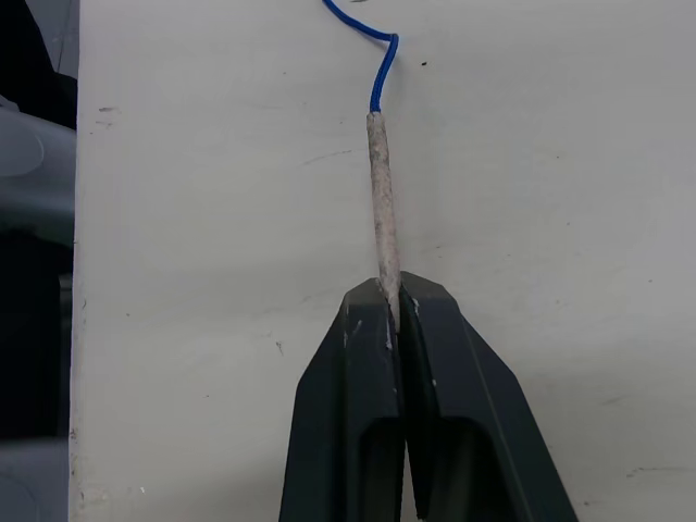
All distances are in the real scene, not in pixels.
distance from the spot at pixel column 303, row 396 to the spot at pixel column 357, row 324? About 0.014 meters.
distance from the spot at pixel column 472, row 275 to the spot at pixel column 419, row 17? About 0.091 meters.
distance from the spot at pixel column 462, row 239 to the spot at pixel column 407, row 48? About 0.069 meters.
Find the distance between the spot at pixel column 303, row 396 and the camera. Maybe 0.066 meters.
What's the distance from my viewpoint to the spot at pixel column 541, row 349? About 0.100 meters from the camera.
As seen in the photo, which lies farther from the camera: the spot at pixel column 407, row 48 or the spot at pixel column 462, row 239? The spot at pixel column 407, row 48, I'd say.
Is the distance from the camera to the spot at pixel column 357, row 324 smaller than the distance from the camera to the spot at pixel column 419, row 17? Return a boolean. True
